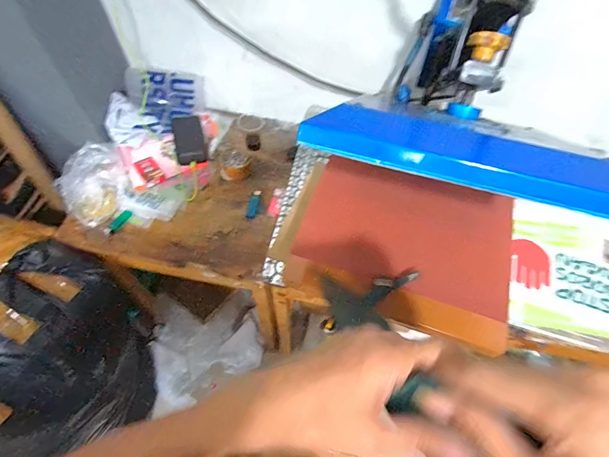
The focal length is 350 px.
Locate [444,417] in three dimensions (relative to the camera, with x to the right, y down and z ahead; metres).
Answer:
(0.074, 0.100, 0.188)

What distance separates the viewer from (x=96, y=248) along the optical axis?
848 millimetres

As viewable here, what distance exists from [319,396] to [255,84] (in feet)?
3.334

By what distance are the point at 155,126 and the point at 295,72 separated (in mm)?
439

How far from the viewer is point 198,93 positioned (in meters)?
1.083

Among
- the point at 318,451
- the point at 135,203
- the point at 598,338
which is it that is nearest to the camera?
the point at 318,451

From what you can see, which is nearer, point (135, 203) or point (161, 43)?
point (135, 203)

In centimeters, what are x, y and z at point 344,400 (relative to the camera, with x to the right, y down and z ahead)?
(2.2, 9.5, 19.6)

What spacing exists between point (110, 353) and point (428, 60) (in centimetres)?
102.8

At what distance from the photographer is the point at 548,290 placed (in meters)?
0.760

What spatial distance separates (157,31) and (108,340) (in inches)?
33.14

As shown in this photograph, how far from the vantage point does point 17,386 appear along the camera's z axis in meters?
0.734

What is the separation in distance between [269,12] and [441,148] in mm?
683

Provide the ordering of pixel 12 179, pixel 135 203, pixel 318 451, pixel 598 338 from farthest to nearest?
pixel 12 179, pixel 135 203, pixel 598 338, pixel 318 451

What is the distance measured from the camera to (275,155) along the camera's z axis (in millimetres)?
1047

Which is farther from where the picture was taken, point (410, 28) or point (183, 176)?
point (183, 176)

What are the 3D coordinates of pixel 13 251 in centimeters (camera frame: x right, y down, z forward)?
(-66.8, 5.4, 81.4)

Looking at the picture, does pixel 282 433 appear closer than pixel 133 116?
Yes

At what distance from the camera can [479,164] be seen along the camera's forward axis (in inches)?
17.10

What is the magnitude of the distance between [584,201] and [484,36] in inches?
9.72

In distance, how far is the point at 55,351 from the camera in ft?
2.544

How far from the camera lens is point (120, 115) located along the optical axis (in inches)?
40.78

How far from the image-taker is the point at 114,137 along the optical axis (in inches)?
40.97
